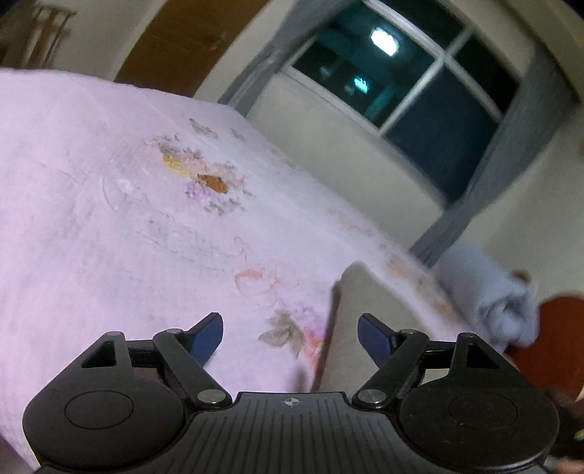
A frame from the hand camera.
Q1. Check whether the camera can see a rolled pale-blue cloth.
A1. yes

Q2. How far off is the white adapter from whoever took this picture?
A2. not in frame

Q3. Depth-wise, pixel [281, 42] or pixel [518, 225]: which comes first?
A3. pixel [281, 42]

